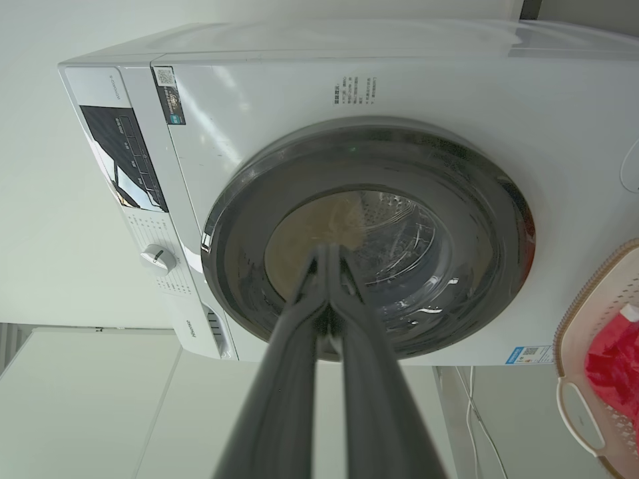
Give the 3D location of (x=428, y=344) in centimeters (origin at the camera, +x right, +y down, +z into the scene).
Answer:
(20.2, 19.6, 60.7)

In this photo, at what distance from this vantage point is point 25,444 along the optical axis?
1.109 m

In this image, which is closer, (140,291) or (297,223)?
(297,223)

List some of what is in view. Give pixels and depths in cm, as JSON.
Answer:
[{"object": "door", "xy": [487, 219], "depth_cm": 41.9}]

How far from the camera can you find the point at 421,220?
0.530m

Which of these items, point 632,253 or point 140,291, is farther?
point 140,291

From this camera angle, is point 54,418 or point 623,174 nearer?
point 623,174

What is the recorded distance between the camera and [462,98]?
36.7cm

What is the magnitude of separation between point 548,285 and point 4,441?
173.5 cm

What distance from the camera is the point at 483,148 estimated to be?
402 mm

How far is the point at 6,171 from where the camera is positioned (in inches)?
42.07

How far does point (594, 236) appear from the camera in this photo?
483 millimetres

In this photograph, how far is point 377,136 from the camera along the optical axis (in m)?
0.352

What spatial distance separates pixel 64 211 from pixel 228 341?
36.37 inches

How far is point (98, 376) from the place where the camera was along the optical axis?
134.1 centimetres

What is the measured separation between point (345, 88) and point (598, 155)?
336 mm

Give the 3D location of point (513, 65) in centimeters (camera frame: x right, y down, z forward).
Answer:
(20.9, -18.8, 34.4)

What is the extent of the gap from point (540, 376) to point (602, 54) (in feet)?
2.514
